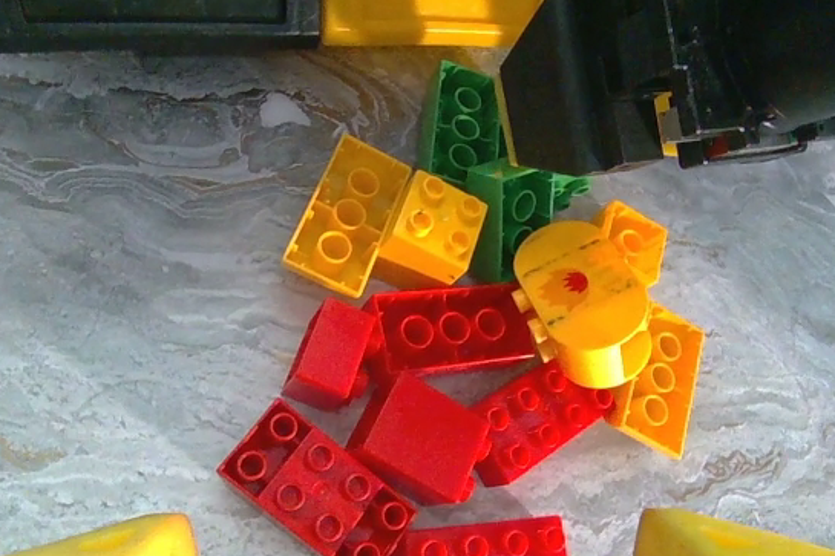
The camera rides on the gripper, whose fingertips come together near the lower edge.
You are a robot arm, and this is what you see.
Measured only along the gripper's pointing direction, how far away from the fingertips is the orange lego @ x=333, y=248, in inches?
6 inches
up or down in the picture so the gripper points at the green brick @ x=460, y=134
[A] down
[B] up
B
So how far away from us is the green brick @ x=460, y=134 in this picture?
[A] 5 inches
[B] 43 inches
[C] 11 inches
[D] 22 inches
C
